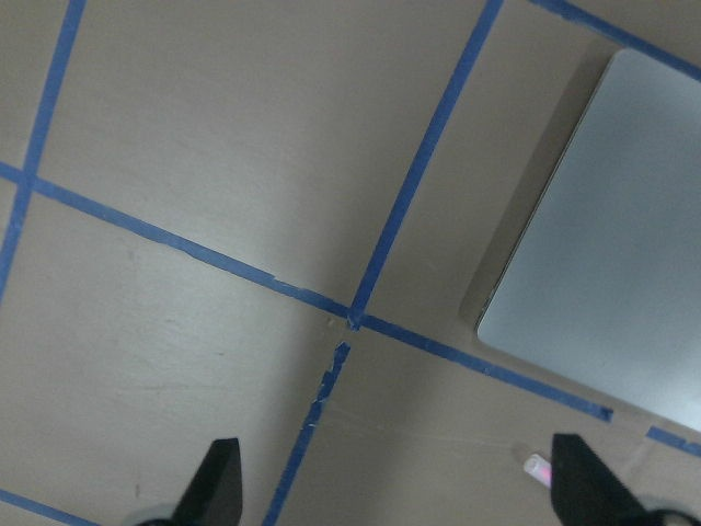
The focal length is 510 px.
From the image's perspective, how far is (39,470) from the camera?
0.39 metres

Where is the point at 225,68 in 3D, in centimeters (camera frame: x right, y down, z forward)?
(-8.3, -12.8, 33.0)

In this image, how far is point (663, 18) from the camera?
1.068 feet

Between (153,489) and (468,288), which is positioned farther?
(153,489)

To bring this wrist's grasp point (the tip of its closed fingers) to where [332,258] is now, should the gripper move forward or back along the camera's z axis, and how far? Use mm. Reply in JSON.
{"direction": "forward", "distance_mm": 196}

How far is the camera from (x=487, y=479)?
39.1 centimetres

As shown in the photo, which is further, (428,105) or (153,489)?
(153,489)

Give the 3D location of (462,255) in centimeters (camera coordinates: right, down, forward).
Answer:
(7.7, -0.6, 35.6)

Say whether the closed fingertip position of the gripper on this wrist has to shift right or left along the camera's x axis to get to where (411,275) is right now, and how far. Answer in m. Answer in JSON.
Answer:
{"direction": "right", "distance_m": 0.028}

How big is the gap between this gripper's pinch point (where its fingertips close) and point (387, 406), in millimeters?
224

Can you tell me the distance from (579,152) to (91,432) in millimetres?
404

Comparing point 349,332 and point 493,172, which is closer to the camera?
point 493,172

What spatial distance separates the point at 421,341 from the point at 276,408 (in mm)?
119

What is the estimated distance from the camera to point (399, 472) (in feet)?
1.28

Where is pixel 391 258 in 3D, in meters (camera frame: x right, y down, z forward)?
(0.027, -0.005, 0.356)

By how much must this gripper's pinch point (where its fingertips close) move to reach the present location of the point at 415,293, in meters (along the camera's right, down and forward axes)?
(0.032, -0.037, 0.201)

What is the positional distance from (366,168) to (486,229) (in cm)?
9.3

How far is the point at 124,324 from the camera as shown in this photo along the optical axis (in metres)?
0.36

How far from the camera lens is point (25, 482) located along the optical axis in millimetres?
391

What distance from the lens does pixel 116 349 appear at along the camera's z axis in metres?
0.37

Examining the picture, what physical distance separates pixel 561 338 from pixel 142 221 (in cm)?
30.4

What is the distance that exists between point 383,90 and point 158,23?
151 mm

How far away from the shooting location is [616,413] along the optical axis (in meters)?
0.38

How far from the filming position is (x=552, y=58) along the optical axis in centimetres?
32.9

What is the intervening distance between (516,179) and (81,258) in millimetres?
306
